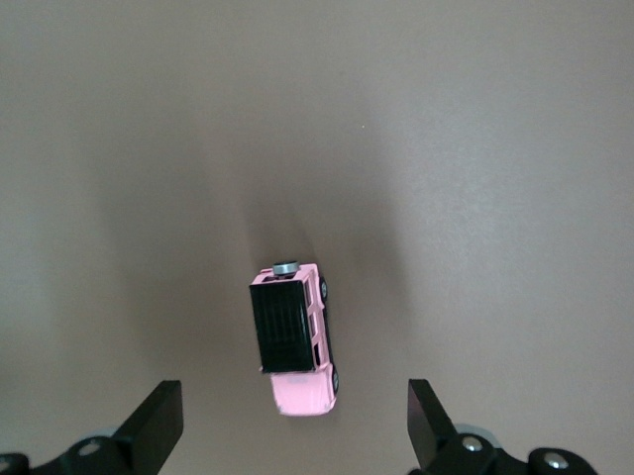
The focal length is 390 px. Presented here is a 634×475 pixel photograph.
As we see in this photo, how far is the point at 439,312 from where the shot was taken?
12.43 inches

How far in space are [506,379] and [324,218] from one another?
19.9 cm

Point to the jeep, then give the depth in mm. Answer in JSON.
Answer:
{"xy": [296, 342], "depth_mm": 287}

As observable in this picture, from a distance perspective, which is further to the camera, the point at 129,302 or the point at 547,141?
the point at 129,302

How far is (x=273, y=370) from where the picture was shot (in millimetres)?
294

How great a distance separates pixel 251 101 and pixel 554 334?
12.32 inches

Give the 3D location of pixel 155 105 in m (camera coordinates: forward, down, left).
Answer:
(0.349, -0.125, 0.151)

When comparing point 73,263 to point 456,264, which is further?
point 73,263

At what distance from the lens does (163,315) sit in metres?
0.370

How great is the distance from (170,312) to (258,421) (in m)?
0.133

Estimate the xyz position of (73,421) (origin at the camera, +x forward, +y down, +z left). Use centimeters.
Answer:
(40.6, 19.1, 26.3)

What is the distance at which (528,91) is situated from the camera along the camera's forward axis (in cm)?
28.5

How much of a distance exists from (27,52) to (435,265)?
433 millimetres

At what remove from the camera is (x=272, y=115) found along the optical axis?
328 mm

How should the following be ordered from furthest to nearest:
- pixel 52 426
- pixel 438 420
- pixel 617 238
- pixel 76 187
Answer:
pixel 52 426
pixel 76 187
pixel 617 238
pixel 438 420

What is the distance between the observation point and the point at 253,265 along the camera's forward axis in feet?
1.134

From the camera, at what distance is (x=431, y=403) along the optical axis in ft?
0.419

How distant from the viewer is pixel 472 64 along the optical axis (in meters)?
0.291
